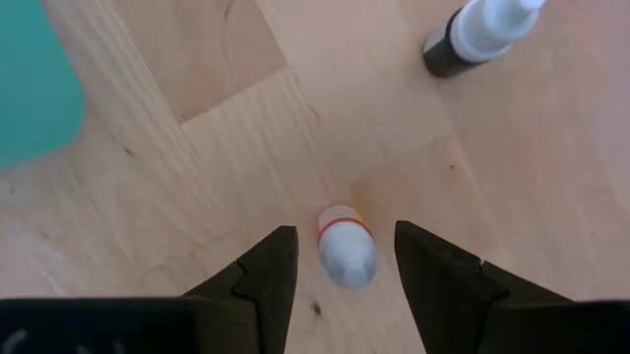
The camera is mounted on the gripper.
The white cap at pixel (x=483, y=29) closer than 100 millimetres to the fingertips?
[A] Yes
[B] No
A
